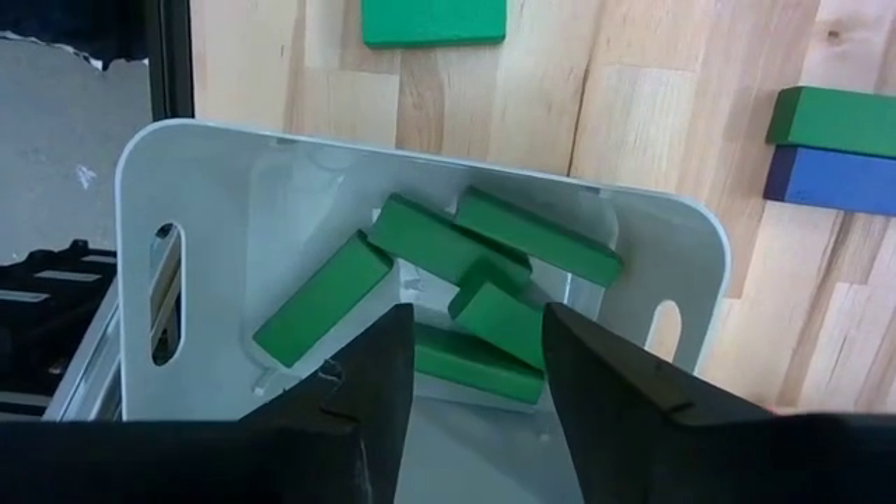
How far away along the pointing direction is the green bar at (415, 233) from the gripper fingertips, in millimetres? About 100 mm.
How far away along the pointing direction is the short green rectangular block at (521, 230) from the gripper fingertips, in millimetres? About 96 mm.
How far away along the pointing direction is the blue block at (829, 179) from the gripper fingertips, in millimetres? About 97 mm.
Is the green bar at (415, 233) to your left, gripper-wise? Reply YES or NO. YES.
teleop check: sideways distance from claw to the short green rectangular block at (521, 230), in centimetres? Maybe 2.3 cm right.
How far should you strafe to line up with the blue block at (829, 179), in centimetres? Roughly 15.5 cm right for the blue block at (829, 179).
